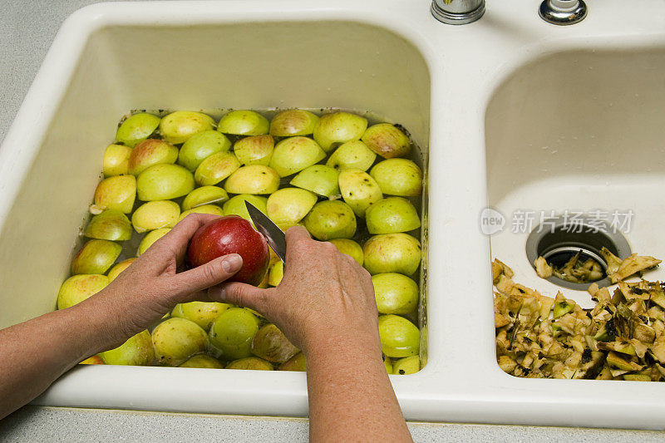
Depth of the red apple at (231, 243) from the viewer? Round it. 32 in
Of the two, the paring knife and the drain strainer, which one is farther back? The drain strainer
What is the direct line distance between the drain strainer at (573, 243) and the paring knife at (268, 230)? Round it. 15 in
Tell me which of the surface at (516, 130) and the surface at (532, 341) is more distant from the lens. The surface at (516, 130)
Quick one: depth of the surface at (646, 2)? Round it. 38 in
